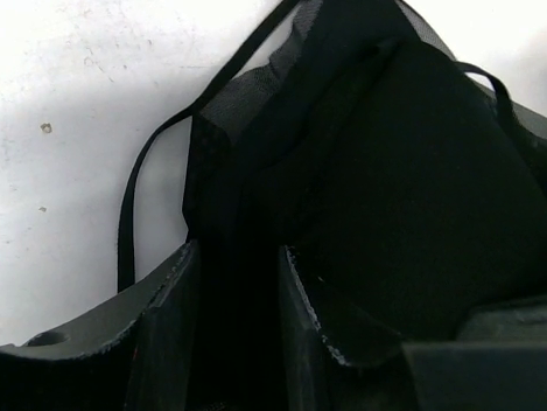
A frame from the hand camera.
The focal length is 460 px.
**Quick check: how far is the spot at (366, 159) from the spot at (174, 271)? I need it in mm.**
~69 mm

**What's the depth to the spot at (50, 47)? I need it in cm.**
Roughly 12.3 cm from the viewpoint.

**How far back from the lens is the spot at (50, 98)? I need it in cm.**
Looks like 12.4 cm.

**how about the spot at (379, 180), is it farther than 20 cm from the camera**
no

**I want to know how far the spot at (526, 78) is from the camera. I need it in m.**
Somewhere near 0.249 m.

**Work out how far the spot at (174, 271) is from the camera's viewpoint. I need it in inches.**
That's 4.6 in.

